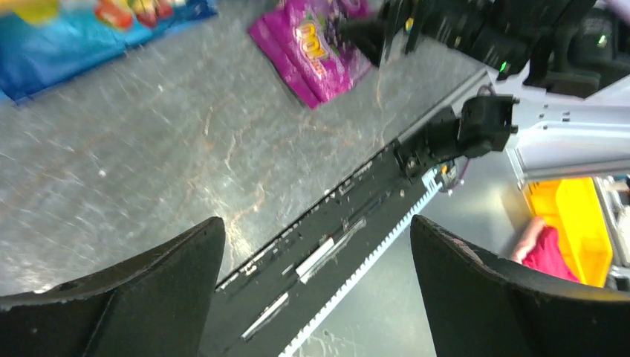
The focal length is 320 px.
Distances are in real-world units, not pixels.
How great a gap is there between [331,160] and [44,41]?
0.327 metres

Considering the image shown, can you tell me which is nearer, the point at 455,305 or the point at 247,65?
the point at 455,305

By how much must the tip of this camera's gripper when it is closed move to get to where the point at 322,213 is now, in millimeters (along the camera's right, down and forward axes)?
(4, 29, 296)

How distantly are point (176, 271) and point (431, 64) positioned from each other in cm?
64.5

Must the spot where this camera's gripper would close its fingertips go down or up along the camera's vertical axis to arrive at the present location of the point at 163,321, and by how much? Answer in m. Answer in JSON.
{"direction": "down", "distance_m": 0.021}

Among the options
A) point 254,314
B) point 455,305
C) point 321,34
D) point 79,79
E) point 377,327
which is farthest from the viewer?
point 377,327

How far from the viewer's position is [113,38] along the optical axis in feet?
0.926

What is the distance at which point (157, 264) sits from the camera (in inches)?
3.45

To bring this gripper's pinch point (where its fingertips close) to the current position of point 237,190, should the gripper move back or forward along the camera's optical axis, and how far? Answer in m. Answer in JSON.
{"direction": "forward", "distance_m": 0.231}

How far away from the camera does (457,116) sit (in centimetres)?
66.4

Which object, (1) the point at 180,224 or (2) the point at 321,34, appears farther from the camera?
(2) the point at 321,34

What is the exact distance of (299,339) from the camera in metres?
0.402

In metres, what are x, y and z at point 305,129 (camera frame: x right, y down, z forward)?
(-0.020, -0.069, 0.444)

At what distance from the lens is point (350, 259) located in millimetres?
461

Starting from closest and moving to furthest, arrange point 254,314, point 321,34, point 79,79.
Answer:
1. point 79,79
2. point 254,314
3. point 321,34

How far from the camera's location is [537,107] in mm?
454

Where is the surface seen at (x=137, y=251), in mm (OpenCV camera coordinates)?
(-180, 71, 315)

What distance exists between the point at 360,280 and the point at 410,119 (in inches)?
11.64

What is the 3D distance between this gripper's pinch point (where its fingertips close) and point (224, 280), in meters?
0.255

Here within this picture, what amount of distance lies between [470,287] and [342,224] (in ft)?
1.235

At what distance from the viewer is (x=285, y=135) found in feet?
1.395

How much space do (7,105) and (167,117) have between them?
0.409 feet

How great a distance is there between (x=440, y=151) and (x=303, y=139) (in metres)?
0.260

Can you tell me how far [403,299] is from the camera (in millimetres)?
516

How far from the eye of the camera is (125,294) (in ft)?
0.235

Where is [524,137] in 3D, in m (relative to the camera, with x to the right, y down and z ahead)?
(0.298, -0.061, 0.466)

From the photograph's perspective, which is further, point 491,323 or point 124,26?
point 124,26
